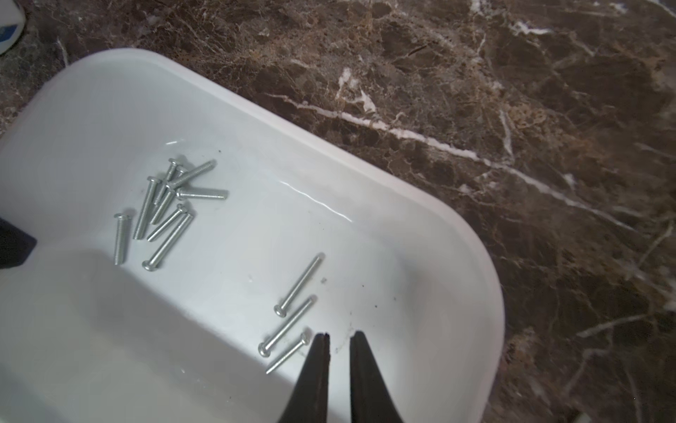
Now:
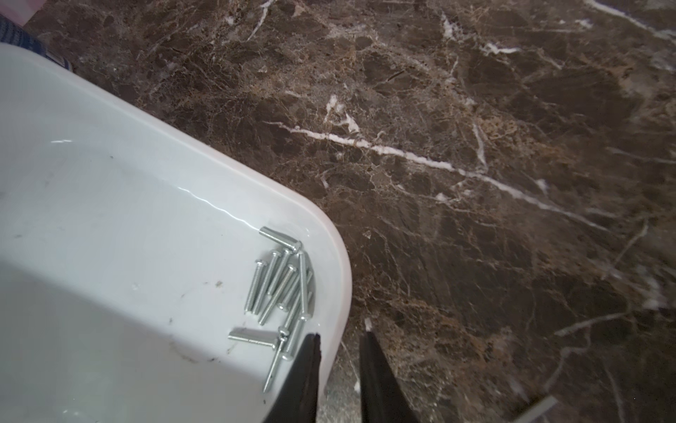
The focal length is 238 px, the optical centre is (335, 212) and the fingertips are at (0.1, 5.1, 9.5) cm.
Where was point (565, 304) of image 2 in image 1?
[589, 305]
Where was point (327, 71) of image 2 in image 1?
[339, 39]
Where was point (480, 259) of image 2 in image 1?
[504, 257]
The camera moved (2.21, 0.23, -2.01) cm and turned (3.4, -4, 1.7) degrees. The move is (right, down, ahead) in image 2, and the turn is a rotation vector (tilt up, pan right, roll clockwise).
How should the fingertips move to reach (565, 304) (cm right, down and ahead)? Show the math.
Same point in image 1: (589, 305)
Lens distortion: small
Corrected for the turn = (589, 305) rotated by (-3.4, 4, -1.7) degrees = (638, 322)
Disparity in x = 638 - 565 = 73 px
Pixels from centre = 638 - 335 = 303 px
Depth = (focal length * move right - pixels from centre * move ahead) / disparity = (238 * 2.21 - 303 * (-2.01)) / 73 = (525.98 - (-609.03)) / 73 = 1135.01 / 73 = 15.5 cm
Right of the camera: about 15.1 cm
Down from the camera: about 5.7 cm
Offset = (right, down, depth) - fingertips = (15.1, 5.7, 15.5) - (0.1, 5.1, 9.5) = (15.0, 0.6, 6.0) cm
Between the fingers? no
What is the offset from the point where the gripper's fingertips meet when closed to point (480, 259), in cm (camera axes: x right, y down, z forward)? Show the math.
Same point in image 1: (504, 257)
Lens distortion: small
Corrected for the turn = (504, 257) rotated by (-3.4, 4, -1.7) degrees = (534, 269)
Disparity in x = 534 - 480 = 54 px
Pixels from centre = 534 - 335 = 199 px
Depth = (focal length * move right - pixels from centre * move ahead) / disparity = (238 * 2.21 - 199 * (-2.01)) / 54 = (525.98 - (-399.99)) / 54 = 925.97 / 54 = 17.1 cm
Right of the camera: about 10.5 cm
Down from the camera: about 3.2 cm
Offset = (right, down, depth) - fingertips = (10.5, 3.2, 17.1) - (0.1, 5.1, 9.5) = (10.4, -1.9, 7.6) cm
Between the fingers? no
